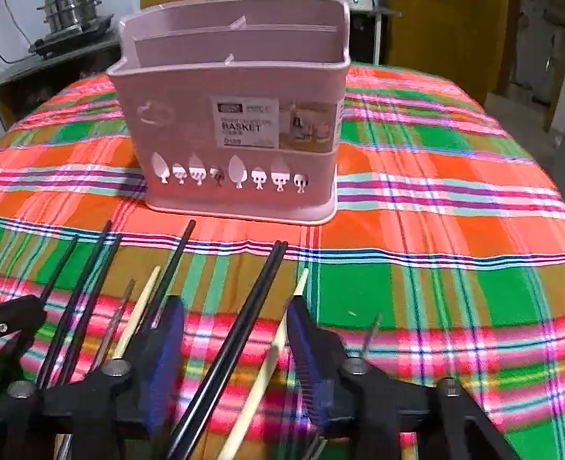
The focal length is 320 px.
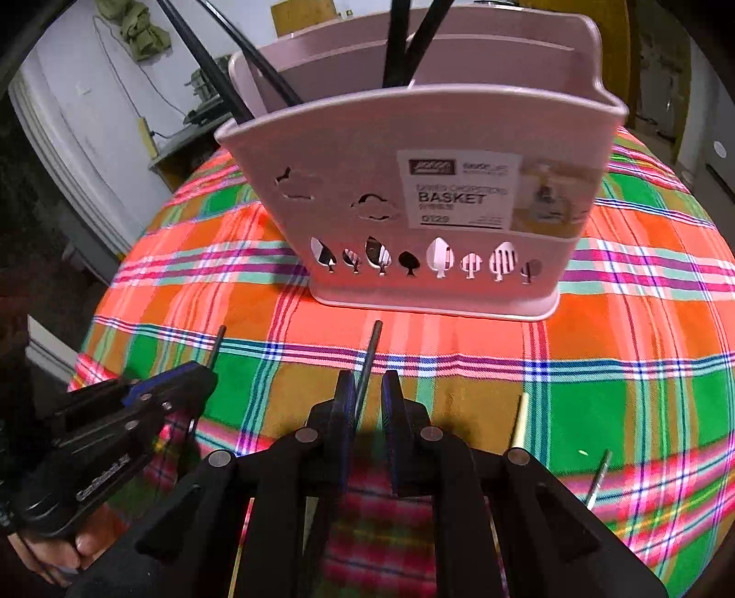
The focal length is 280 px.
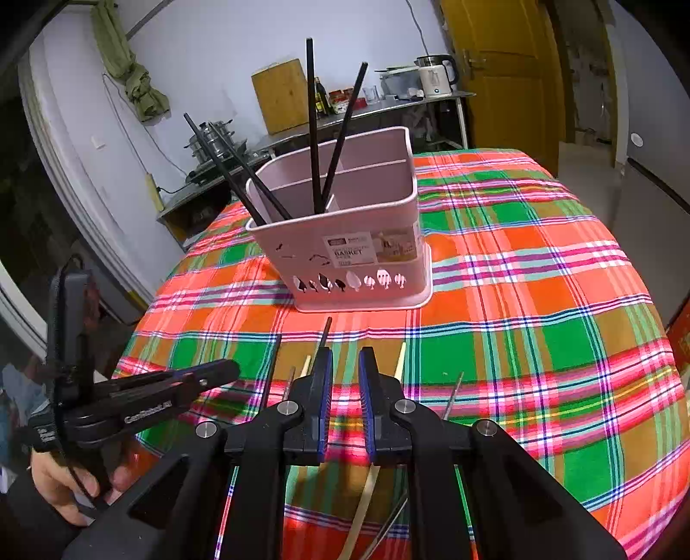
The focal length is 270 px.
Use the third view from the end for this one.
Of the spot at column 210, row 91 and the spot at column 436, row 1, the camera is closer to the spot at column 210, row 91.
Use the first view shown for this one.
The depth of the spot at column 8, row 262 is 18.7 cm.
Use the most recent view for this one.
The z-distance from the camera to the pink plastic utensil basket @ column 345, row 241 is 20.3 cm.
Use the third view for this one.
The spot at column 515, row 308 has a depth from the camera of 19.8 cm.
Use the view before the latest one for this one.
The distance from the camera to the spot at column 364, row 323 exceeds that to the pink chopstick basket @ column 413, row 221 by 4.9 cm.
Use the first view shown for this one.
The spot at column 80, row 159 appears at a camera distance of 27.9 cm.
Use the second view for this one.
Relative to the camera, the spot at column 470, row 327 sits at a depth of 13.4 cm.
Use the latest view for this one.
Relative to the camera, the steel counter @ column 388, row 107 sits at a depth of 106.0 cm.
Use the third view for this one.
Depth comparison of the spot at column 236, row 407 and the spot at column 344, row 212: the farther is the spot at column 236, row 407.
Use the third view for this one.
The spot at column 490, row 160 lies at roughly 41.7 cm from the camera.
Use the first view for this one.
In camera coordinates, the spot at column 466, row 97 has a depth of 42.5 cm.
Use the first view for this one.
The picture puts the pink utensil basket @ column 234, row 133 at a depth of 18.5 cm.
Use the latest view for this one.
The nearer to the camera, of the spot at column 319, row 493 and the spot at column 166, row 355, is the spot at column 319, row 493.
